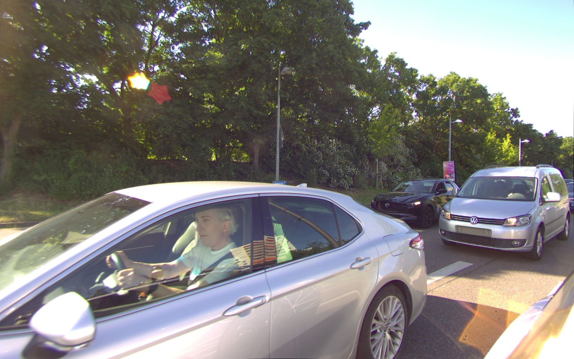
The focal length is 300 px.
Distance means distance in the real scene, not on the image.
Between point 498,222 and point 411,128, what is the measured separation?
87.3 ft

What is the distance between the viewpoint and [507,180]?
8092 mm

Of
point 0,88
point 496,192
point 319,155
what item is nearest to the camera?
point 496,192

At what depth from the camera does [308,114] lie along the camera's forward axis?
14935 mm

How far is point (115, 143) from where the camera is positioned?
51.6 ft

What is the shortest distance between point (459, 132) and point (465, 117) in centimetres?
640

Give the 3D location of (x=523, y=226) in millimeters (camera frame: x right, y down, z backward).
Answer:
(4383, 875, -5413)

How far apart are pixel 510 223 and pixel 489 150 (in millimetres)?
37158

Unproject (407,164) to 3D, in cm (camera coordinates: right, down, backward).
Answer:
(1135, -99, -2722)

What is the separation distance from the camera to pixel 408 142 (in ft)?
97.6

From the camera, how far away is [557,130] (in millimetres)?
57175

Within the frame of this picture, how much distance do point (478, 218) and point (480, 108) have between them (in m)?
28.5

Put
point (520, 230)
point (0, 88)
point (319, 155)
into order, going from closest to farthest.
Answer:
point (520, 230), point (0, 88), point (319, 155)

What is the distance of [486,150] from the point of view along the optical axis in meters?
35.7

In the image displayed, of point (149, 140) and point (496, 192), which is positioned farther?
point (149, 140)

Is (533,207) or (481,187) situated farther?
(481,187)

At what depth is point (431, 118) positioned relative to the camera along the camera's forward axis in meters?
34.1

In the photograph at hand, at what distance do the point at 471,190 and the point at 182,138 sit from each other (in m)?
10.7

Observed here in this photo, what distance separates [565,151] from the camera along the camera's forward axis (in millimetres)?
56159

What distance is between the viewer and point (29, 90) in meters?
9.98

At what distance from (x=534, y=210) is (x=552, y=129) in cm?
5974

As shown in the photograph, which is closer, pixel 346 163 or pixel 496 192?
pixel 496 192

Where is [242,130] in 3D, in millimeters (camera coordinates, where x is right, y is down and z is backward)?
(-2226, -2362, -16167)
